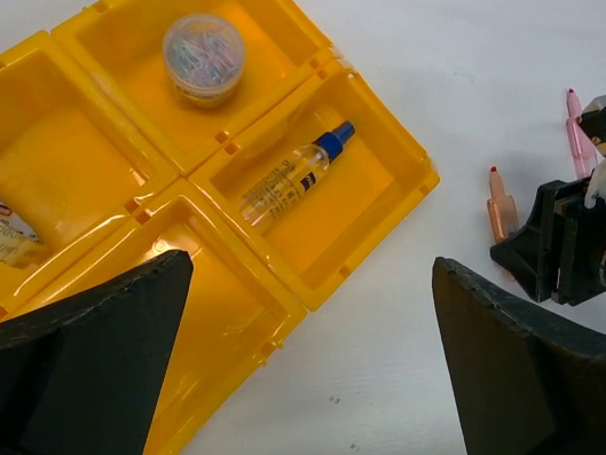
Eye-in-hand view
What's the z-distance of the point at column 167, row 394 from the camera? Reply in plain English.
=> Seen from the camera, the point at column 167, row 394 lies at a depth of 13.2 inches.
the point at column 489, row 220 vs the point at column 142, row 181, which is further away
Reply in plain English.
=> Between the point at column 142, row 181 and the point at column 489, row 220, the one that lies farther from the camera is the point at column 489, row 220.
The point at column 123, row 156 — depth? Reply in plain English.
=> The distance from the camera to the point at column 123, row 156 comes out to 13.6 inches.
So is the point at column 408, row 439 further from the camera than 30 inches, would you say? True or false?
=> false
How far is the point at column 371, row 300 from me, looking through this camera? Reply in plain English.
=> The point at column 371, row 300 lies at roughly 15.3 inches from the camera.
